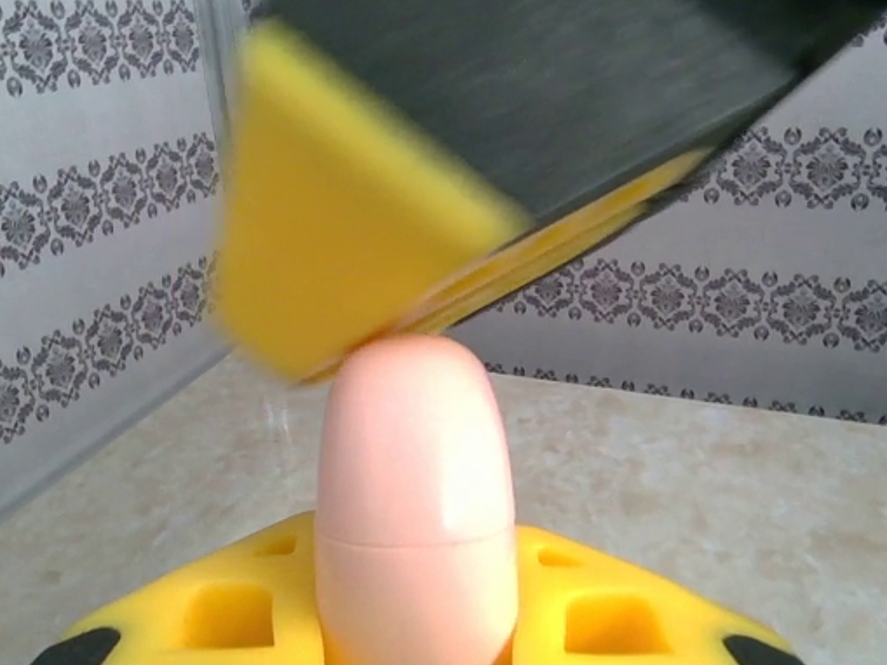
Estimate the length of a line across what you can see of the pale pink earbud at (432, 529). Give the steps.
Real span: about 1.9 cm
Opposite edges: (316, 529), (513, 529)
Apparent span = 513 - 316 = 197 px
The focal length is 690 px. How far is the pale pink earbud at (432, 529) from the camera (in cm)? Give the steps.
Distance from the camera = focal length * real span / apparent span = 690 * 1.9 / 197 = 6.7 cm
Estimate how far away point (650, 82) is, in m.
0.067
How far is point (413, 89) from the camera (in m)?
0.066
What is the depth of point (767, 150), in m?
0.593
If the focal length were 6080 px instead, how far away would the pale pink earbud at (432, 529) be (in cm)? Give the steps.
Distance from the camera = focal length * real span / apparent span = 6080 * 1.9 / 197 = 58.6 cm
